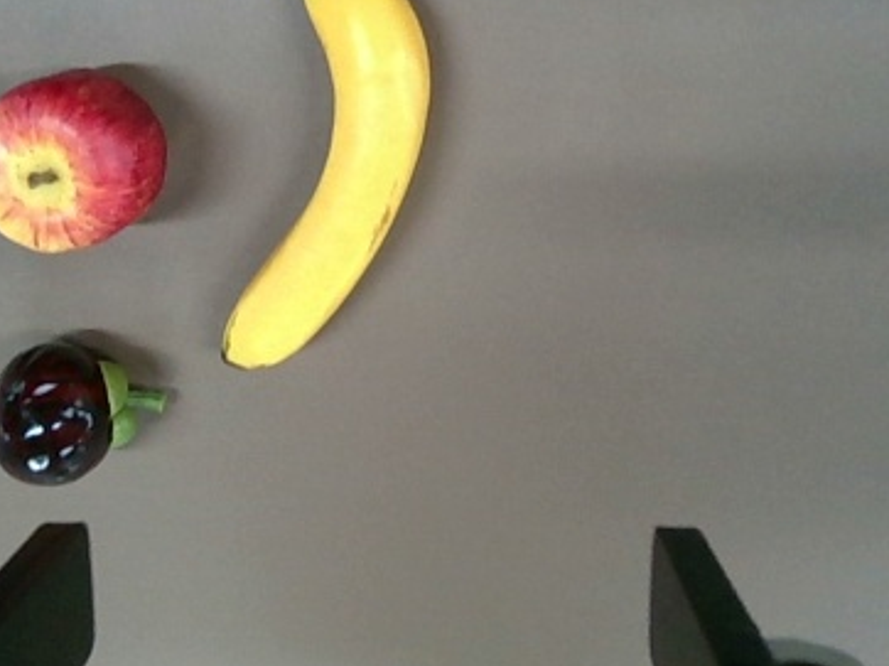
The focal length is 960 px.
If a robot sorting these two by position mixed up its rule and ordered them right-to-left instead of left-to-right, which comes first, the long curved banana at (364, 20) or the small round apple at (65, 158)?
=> The long curved banana.
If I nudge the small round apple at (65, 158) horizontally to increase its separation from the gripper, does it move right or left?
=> Left.
